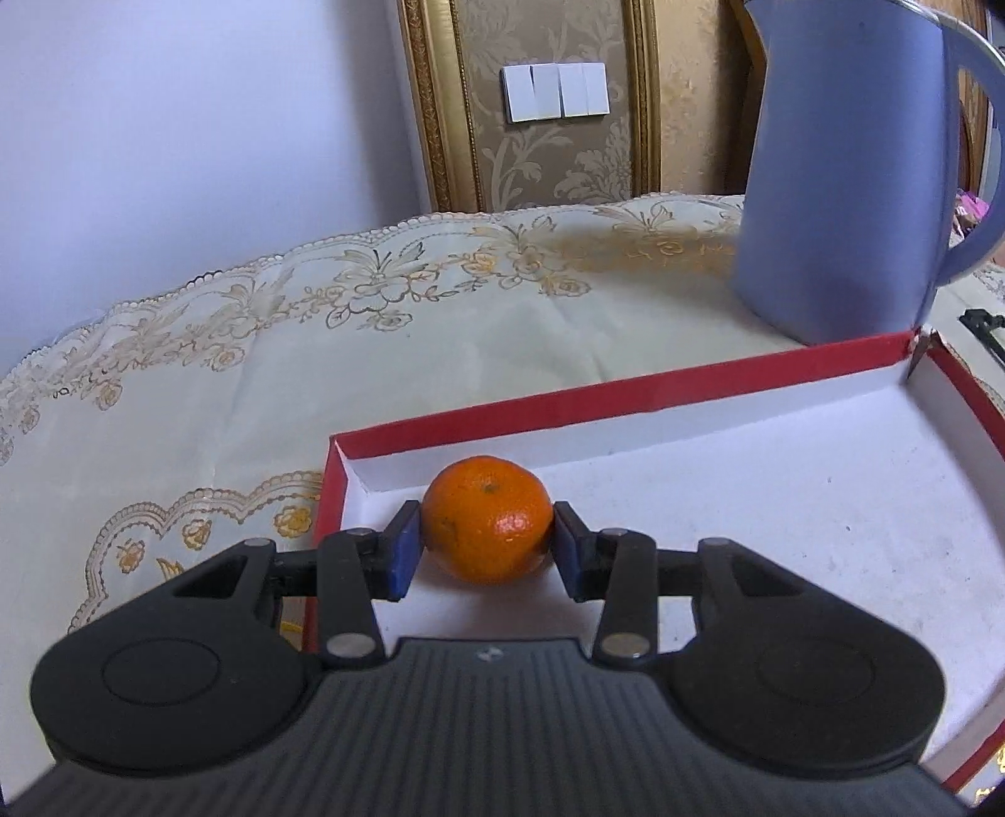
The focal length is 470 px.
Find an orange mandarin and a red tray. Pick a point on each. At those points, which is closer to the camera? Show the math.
Orange mandarin: at (487, 519), depth ≈ 13.2 cm
Red tray: at (629, 390), depth ≈ 18.5 cm
Depths: 13.2 < 18.5
Closer to the camera: orange mandarin
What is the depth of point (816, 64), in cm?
15.6
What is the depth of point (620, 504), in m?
0.177
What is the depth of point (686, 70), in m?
0.675
